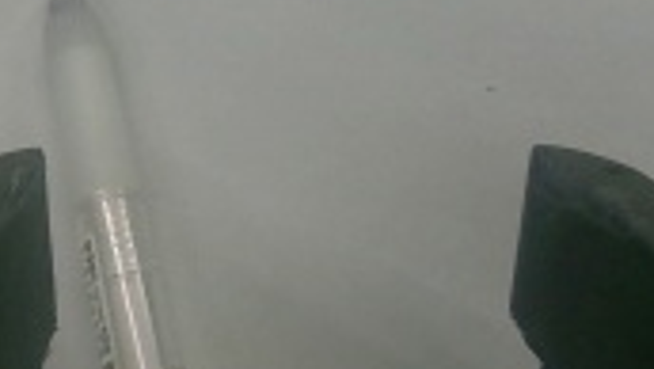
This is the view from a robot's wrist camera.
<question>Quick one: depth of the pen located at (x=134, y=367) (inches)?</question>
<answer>4.8</answer>
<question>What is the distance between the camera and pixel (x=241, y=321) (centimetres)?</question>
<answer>12.6</answer>
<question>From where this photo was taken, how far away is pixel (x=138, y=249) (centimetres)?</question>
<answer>13.2</answer>
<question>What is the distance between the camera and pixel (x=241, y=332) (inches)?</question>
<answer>4.9</answer>
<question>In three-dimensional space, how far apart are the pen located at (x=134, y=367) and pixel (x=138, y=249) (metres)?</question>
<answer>0.020</answer>
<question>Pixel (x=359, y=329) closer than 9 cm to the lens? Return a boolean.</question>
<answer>false</answer>
